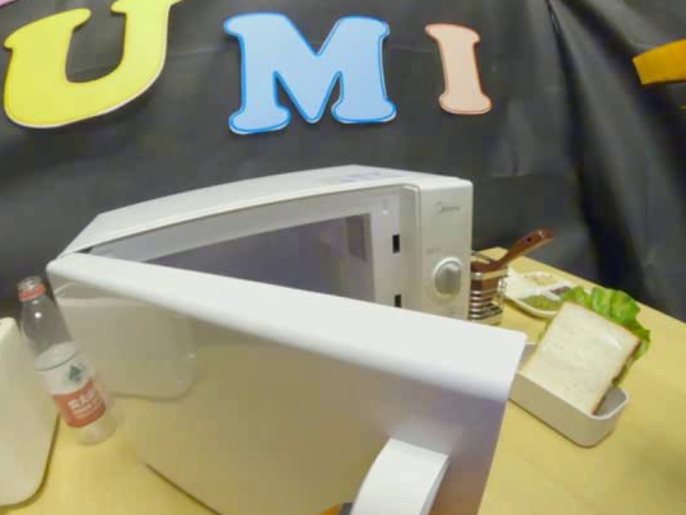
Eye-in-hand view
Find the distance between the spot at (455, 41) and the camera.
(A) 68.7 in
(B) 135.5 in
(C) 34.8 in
C
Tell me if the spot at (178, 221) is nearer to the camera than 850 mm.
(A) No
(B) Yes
B
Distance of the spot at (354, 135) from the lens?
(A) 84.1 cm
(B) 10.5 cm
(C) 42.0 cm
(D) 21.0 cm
A
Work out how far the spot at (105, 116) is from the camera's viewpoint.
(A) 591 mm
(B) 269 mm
A
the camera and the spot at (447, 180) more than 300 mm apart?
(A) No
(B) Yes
B
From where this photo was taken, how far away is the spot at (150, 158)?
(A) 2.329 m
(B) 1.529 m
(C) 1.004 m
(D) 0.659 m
D
